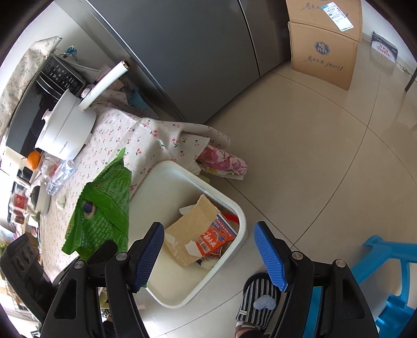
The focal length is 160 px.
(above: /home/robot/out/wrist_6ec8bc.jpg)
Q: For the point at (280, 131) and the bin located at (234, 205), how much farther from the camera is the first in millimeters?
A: 296 millimeters
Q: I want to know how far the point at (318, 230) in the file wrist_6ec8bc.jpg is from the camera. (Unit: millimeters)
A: 388 millimeters
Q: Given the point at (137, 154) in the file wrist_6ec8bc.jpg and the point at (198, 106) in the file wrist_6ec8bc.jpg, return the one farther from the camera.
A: The point at (198, 106) in the file wrist_6ec8bc.jpg
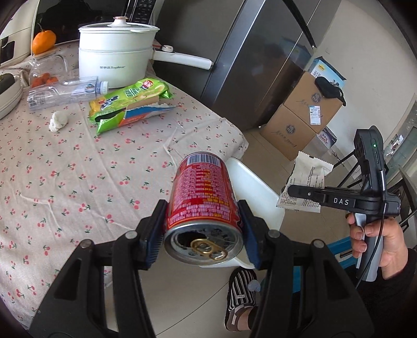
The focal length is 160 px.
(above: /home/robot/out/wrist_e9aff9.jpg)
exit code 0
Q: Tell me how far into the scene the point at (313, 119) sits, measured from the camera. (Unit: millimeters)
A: 851 millimeters
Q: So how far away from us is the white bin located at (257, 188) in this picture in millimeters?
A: 418 millimeters
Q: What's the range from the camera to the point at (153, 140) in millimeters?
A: 294 millimeters
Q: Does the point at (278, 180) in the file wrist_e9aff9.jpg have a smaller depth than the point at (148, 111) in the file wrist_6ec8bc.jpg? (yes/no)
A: No
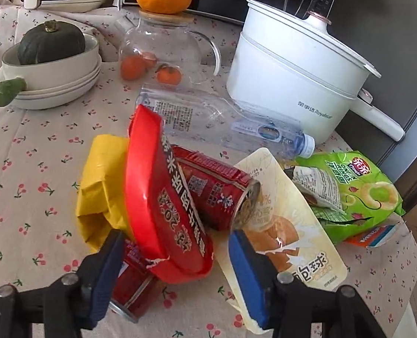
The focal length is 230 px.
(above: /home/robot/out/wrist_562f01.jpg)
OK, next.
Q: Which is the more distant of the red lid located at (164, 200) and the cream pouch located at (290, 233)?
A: The cream pouch
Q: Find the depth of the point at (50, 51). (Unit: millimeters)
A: 210 millimeters
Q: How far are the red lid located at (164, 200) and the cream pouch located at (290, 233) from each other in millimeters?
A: 121 millimeters
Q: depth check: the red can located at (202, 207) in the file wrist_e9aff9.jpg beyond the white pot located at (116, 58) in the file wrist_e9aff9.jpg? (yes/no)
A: No
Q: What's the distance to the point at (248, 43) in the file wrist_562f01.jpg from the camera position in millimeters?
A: 297 millimeters
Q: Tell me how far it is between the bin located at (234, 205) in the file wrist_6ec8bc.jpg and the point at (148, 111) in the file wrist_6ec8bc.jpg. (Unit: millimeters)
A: 738 millimeters
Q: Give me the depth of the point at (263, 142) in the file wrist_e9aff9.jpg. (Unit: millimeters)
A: 1091 millimeters
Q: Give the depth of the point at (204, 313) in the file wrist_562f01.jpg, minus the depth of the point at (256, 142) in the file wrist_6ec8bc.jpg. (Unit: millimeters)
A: -396 millimeters
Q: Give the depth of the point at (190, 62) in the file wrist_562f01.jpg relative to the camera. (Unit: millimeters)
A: 346 millimeters
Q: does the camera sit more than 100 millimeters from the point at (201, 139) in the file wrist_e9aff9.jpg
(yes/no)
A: Yes
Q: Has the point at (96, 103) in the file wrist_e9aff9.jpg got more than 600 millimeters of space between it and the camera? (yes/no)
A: No
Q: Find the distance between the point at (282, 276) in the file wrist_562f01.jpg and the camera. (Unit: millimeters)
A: 77 millimeters
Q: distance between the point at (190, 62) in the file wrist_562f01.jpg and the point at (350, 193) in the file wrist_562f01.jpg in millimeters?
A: 309 millimeters
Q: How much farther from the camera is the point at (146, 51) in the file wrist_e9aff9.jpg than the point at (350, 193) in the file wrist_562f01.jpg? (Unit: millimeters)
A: 75 millimeters
